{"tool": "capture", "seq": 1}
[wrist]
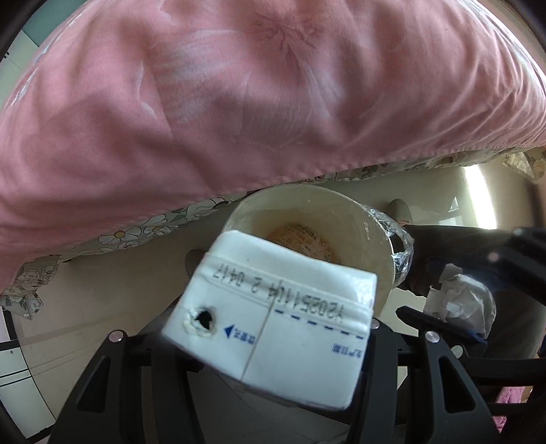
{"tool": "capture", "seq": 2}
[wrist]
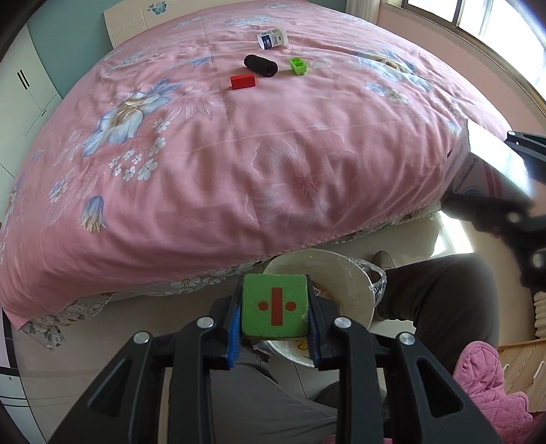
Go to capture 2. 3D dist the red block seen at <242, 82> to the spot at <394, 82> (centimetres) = 30.4
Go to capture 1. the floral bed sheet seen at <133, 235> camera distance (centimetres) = 25.3
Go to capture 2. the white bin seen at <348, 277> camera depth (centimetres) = 42.7
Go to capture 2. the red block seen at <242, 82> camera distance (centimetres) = 30.4
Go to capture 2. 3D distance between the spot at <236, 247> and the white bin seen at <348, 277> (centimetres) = 26.7
